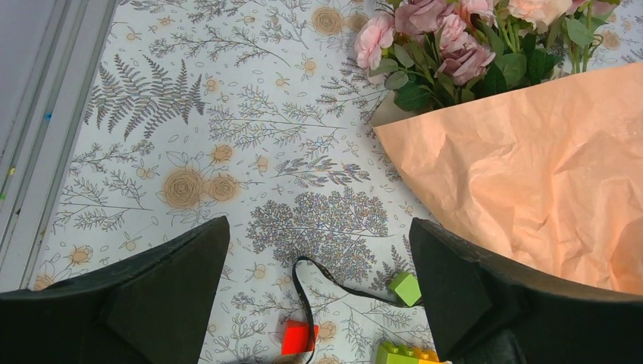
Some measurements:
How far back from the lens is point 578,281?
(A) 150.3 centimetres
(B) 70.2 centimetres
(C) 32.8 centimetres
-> C
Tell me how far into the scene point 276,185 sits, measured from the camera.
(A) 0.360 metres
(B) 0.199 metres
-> A
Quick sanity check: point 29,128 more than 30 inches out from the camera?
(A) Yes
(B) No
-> B
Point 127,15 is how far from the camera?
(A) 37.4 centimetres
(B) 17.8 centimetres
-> A
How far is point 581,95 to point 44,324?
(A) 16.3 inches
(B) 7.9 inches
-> A
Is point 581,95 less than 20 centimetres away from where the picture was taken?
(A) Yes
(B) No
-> B
